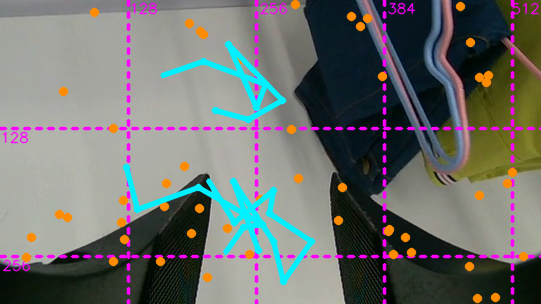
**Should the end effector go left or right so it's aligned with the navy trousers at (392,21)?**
right

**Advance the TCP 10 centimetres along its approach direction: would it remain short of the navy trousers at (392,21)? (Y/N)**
Y

